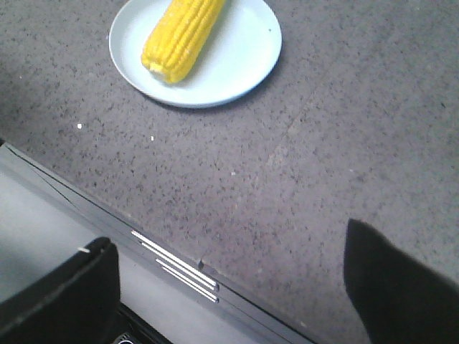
(1) how far left right up down to get on the plate at (x=241, y=50)
(1) right: 1 cm, down: 5 cm
(2) right: 1 cm, up: 5 cm
Solution: 2
(2) i need the depth for the plate at (x=241, y=50)
(1) 117 cm
(2) 200 cm
(3) 68 cm
(4) 40 cm
Solution: 4
(3) relative position of the corn at (x=173, y=46) wrt fingertips in gripper coords
(1) left: 6 cm, up: 6 cm, forward: 27 cm
(2) right: 6 cm, up: 6 cm, forward: 27 cm
(3) right: 6 cm, down: 6 cm, forward: 27 cm
(4) left: 6 cm, down: 6 cm, forward: 27 cm
Solution: 1
